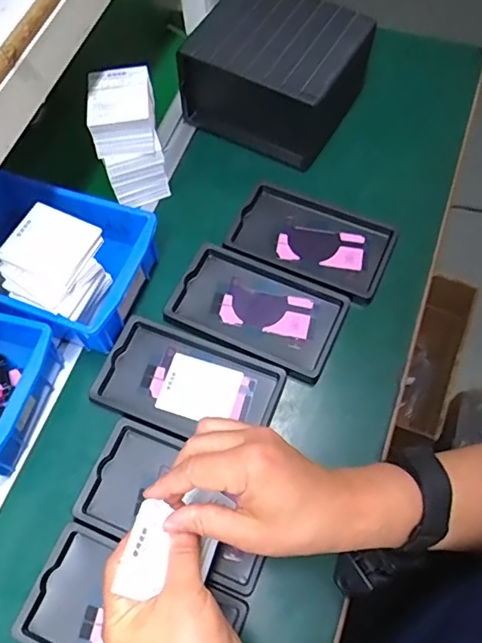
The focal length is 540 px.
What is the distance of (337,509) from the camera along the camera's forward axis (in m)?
0.330

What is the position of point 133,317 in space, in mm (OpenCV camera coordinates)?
(-103, -4, 513)

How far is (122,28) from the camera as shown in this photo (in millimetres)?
746

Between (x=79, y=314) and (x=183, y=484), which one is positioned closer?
(x=183, y=484)

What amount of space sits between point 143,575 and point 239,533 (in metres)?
0.068

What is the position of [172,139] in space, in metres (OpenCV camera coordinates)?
(-0.081, -0.213, 0.638)

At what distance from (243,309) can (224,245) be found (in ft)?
0.234

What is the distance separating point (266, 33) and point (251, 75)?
4.7cm

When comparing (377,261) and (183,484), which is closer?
(183,484)

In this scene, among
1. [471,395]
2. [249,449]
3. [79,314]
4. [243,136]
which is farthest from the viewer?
[471,395]

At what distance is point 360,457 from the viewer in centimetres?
46.9

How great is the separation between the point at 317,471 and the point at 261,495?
48 mm

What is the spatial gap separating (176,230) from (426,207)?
0.902ft

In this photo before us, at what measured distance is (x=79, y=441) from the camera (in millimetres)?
471

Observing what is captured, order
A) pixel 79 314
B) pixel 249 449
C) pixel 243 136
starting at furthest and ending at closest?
1. pixel 243 136
2. pixel 79 314
3. pixel 249 449

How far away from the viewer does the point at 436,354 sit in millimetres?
1185

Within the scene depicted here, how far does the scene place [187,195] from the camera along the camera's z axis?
586mm

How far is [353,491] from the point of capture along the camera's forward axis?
13.36 inches

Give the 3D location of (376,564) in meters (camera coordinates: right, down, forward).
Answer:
(0.095, 0.171, 0.372)

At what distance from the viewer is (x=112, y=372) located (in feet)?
1.609

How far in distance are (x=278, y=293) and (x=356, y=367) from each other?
106mm

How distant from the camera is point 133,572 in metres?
0.330
